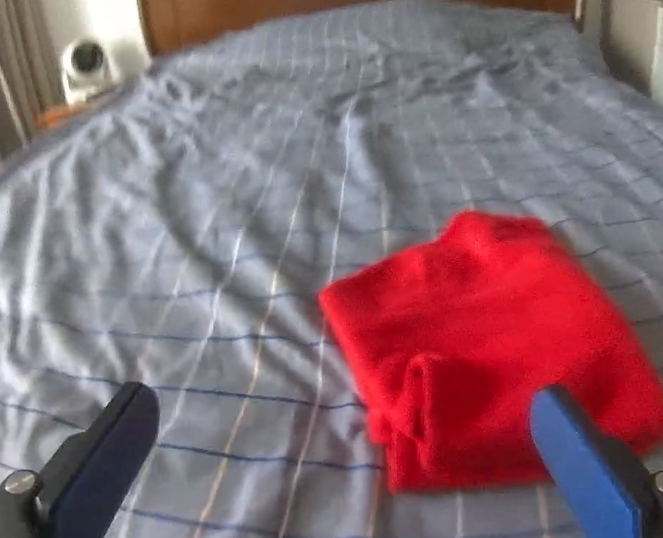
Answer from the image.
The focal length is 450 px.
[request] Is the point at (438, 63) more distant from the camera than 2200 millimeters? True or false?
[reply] False
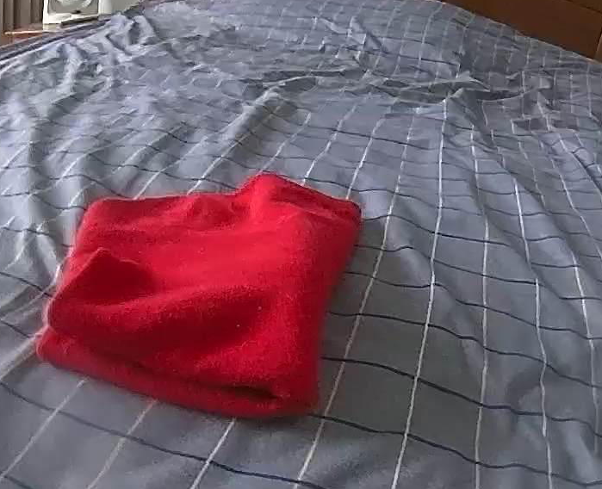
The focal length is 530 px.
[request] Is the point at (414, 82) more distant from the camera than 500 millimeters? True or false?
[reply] True
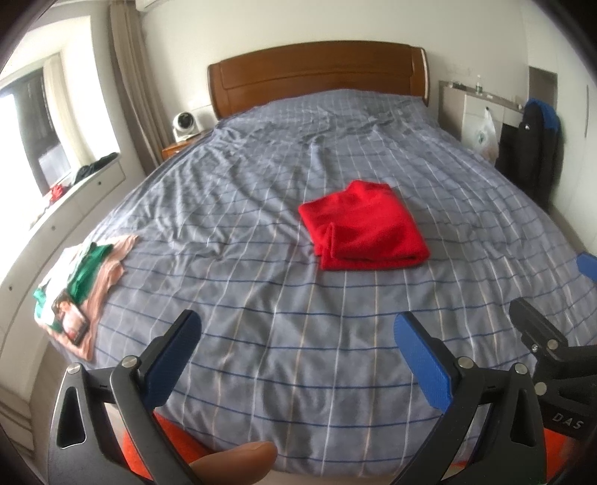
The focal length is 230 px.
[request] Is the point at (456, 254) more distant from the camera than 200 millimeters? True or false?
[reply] True
